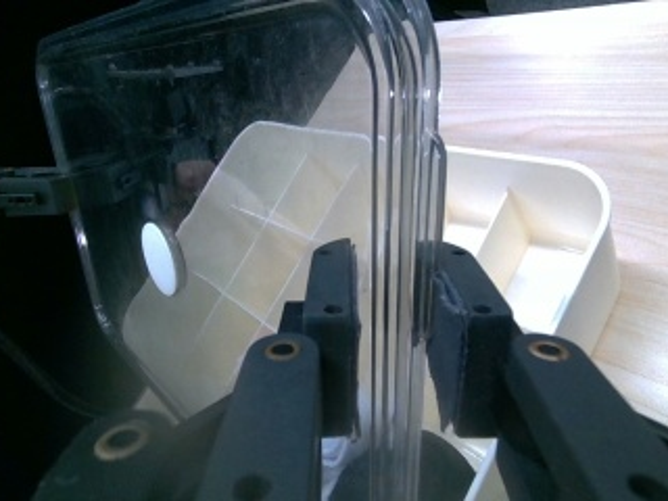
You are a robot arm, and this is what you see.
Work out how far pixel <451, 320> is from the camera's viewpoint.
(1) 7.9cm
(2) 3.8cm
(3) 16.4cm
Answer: (1)
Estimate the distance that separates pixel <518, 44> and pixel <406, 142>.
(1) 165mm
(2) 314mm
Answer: (2)
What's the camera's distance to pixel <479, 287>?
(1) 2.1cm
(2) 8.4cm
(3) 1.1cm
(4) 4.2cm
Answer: (2)
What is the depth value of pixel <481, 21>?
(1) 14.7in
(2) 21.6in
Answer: (1)
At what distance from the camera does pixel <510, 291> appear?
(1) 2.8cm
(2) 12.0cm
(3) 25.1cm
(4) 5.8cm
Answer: (3)
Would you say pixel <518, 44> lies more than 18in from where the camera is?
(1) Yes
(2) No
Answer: (2)
